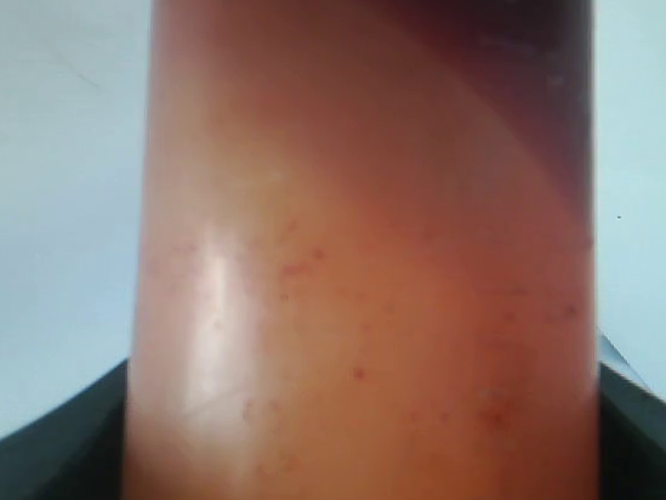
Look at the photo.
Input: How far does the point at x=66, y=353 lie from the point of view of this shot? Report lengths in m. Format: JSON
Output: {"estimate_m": 0.327}
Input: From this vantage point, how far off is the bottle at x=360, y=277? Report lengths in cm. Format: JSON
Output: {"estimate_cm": 6.9}
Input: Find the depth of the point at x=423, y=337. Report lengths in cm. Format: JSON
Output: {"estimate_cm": 6.9}
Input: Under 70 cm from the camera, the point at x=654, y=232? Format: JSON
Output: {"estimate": true}
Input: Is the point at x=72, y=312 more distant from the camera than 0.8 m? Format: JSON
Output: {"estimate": false}
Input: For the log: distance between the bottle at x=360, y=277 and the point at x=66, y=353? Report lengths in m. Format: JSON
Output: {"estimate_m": 0.301}
